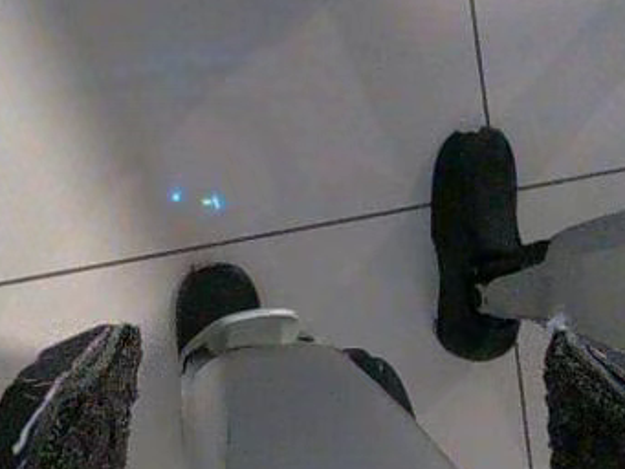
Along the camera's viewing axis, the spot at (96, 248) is 58.1 centimetres out.
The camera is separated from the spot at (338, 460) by 16.7 centimetres.
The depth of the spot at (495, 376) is 67.0 centimetres.
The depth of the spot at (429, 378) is 66.0 centimetres.
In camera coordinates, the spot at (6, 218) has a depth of 56.2 centimetres.
